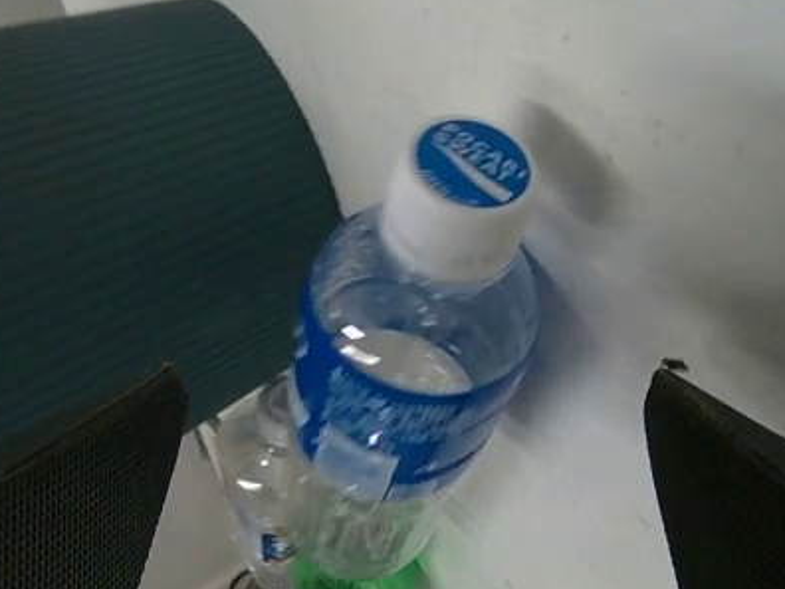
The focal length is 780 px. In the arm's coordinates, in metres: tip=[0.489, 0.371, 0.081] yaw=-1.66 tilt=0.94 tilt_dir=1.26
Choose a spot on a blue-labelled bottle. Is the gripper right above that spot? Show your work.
Blue-labelled bottle: at (417, 328)
Going straight down, the gripper lands at: (638, 258)
Offset right in the image ≈ -0.024 m
Offset up in the image ≈ -0.014 m
Image right, in the arm's axes = (cos(yaw), sin(yaw)) = (cos(-1.66), sin(-1.66)) = (-0.089, -0.996)
Image up, in the arm's axes = (-sin(yaw), cos(yaw)) = (0.996, -0.089)
Move = offset right * image right + offset up * image up = -0.024 * (-0.089, -0.996) + (-0.014) * (0.996, -0.089) = (-0.012, 0.025) m
Goal = tip + move = (0.489, 0.371) + (-0.012, 0.025) = (0.477, 0.396) m
Distance to move = sqrt((-0.012)^2 + 0.025^2) = 0.028 m
Lined up (within 0.02 m)? 0.028 >= 0.02, so no
